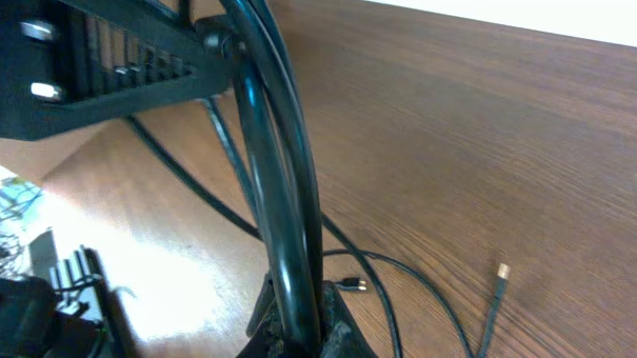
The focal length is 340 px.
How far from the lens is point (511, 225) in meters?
0.370

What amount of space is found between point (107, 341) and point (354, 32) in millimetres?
672

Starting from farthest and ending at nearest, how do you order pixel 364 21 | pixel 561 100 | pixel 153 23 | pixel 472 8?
pixel 364 21 → pixel 472 8 → pixel 561 100 → pixel 153 23

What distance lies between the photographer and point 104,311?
47.4cm

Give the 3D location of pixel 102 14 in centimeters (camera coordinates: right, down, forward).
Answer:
(-7.1, -5.4, 10.9)

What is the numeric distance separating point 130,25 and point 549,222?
1.322ft

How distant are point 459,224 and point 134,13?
0.371 m

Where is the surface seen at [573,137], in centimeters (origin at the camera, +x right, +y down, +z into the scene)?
(30.2, -4.9, 40.5)

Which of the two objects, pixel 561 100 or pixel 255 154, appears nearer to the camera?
pixel 255 154

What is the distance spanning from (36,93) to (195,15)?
85.9cm

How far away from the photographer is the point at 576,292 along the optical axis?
316mm

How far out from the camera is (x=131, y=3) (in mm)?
112

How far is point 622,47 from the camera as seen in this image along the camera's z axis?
453mm

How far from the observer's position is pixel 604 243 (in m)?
0.331

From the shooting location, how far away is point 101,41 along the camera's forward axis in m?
0.117

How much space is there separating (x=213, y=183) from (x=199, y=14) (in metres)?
0.522

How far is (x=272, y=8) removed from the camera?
90.4 cm

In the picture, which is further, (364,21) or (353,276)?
(364,21)

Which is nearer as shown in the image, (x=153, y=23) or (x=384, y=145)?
(x=153, y=23)

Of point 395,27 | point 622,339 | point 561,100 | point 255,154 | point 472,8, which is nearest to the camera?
point 255,154

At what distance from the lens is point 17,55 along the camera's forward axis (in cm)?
10.6

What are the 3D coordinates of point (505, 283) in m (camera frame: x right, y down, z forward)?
(0.185, 0.104, 0.339)

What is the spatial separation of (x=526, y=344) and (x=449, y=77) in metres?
0.382
